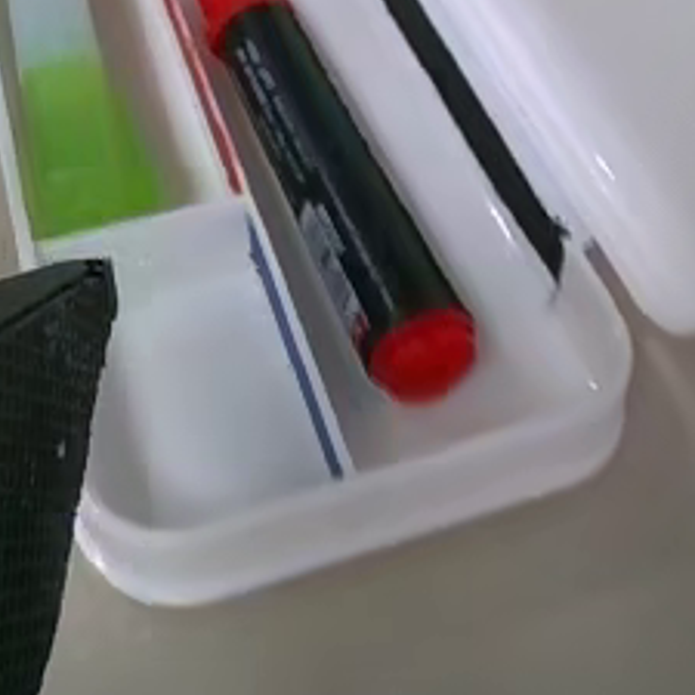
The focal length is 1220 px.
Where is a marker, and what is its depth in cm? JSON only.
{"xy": [403, 316], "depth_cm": 17.0}
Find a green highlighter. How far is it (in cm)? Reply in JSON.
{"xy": [88, 168], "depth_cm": 18.7}
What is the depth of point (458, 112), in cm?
21.4
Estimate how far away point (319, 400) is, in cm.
16.5
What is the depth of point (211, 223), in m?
0.186
